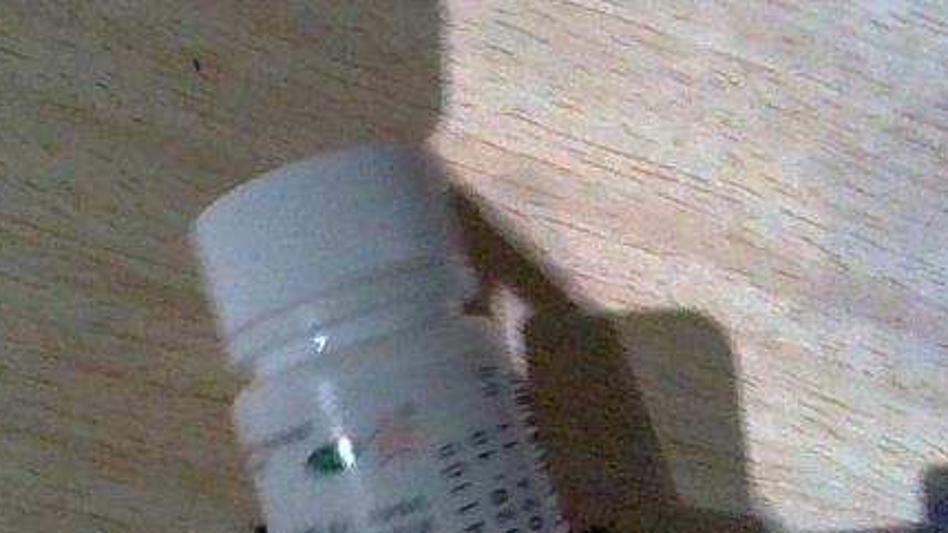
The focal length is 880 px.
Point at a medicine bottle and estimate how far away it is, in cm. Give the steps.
Pixel: (392, 489)
Edge pixels: (257, 499), (529, 412)
Apparent span = √((529 - 257)² + (499 - 412)²) = 286 px
Real span ≈ 2.8 cm
Distance from the camera = focal length · real span / apparent span = 880 · 2.8 / 286 = 8.6 cm
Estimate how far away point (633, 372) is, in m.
0.112
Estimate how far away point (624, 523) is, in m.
0.110
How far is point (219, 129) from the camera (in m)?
0.109
